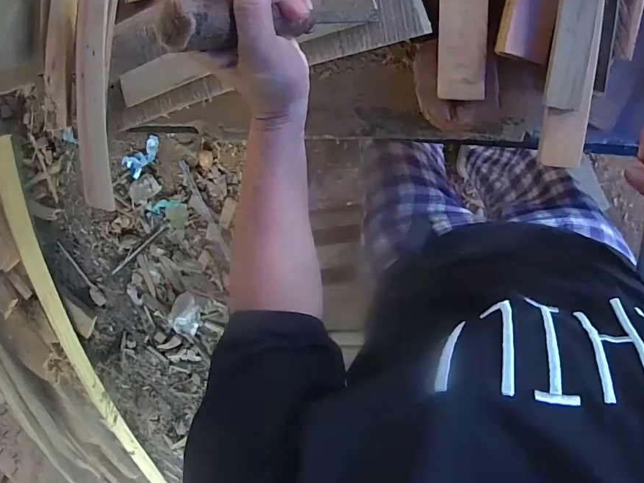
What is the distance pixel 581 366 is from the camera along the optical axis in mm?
210

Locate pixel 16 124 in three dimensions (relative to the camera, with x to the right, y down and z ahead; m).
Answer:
(-1.368, -0.433, 1.587)

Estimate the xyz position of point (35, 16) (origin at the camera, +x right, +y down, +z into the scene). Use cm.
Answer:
(-48.4, -32.1, 54.6)

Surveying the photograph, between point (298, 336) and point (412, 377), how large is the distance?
5.55 inches

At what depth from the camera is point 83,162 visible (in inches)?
21.20

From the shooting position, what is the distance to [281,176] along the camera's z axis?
0.313 m

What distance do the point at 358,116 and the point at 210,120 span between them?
0.204m

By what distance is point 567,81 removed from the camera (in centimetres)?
37.3

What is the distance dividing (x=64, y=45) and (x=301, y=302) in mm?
479

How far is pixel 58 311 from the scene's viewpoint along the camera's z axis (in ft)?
5.840

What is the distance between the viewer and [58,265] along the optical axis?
1810 mm

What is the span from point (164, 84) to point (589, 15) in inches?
18.36

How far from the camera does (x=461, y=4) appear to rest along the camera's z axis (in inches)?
15.56

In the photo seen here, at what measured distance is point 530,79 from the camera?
0.453 meters

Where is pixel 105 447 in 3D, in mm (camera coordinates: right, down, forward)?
(-1399, 1276, 2357)

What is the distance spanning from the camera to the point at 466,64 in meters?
0.414
